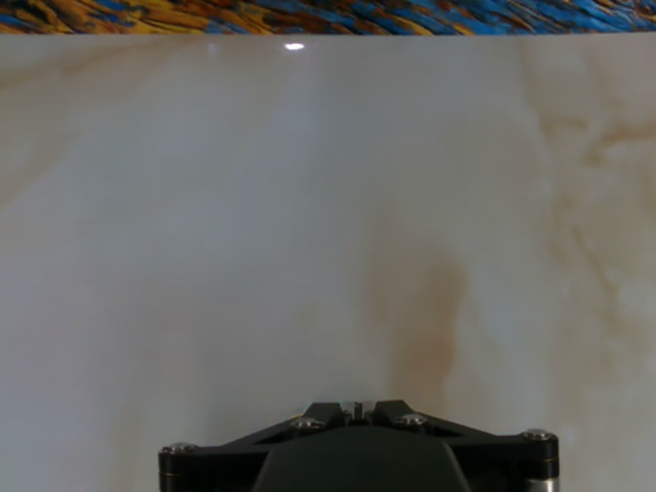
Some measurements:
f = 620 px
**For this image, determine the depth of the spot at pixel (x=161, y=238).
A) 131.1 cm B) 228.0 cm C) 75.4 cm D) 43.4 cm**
D

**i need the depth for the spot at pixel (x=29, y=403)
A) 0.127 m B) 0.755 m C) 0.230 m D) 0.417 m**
D

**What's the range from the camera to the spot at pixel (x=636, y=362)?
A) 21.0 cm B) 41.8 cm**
B

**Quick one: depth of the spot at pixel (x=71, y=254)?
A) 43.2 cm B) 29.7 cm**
A

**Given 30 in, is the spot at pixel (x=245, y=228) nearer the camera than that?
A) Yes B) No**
A

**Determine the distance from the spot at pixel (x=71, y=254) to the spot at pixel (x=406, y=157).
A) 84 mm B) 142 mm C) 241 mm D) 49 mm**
C

